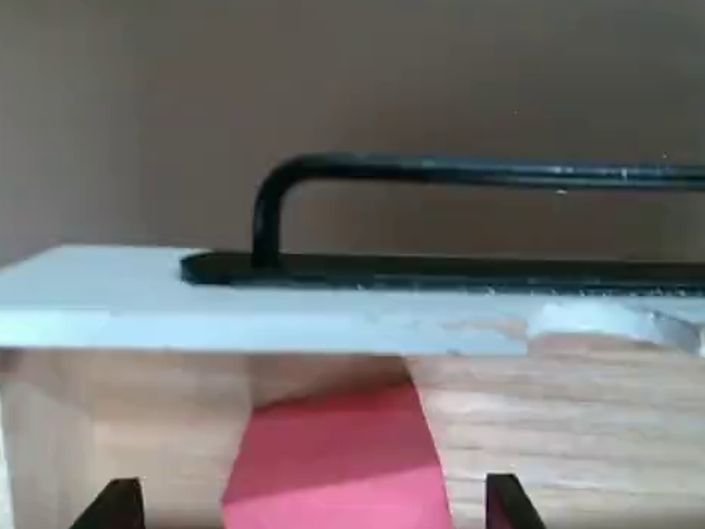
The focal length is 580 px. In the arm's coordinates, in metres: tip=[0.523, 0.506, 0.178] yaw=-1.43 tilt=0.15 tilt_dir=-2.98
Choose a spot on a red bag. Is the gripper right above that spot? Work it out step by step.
Red bag: pixel (334, 513)
Where the gripper would land: (320, 478)
Error right in the picture ≈ 0.004 m
Error up in the picture ≈ -0.001 m
Picture right, in the arm's axes = (cos(yaw), sin(yaw)) = (cos(-1.43), sin(-1.43)) = (0.140, -0.990)
Picture up, in the arm's axes = (-sin(yaw), cos(yaw)) = (0.990, 0.140)
Move = error right × picture right + error up × picture up = 0.004 × (0.140, -0.990) + (-0.001) × (0.990, 0.140) = (0.000, -0.004) m
Goal = tip + move = (0.523, 0.506) + (0.000, -0.004) = (0.523, 0.502) m
Length of the move = √(0.000² + (-0.004)²) = 0.004 m
Lined up (within 0.02 m)? 0.004 < 0.02, so yes
